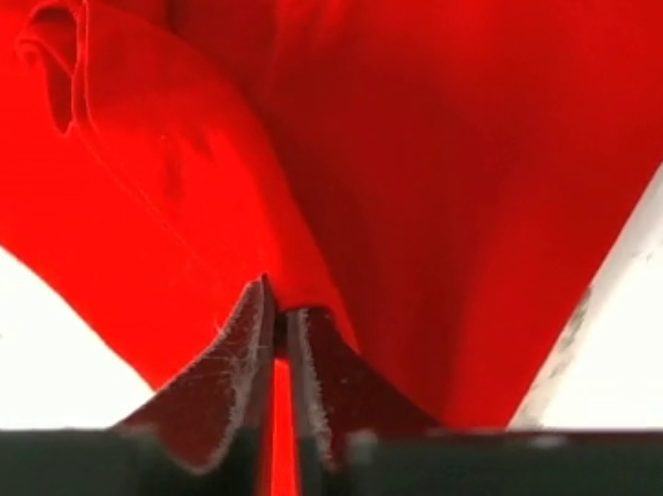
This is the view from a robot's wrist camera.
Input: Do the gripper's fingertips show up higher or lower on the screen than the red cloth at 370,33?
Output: lower
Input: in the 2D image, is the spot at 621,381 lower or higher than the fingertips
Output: lower
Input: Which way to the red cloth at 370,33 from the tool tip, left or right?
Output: right
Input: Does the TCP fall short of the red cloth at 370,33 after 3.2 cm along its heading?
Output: yes
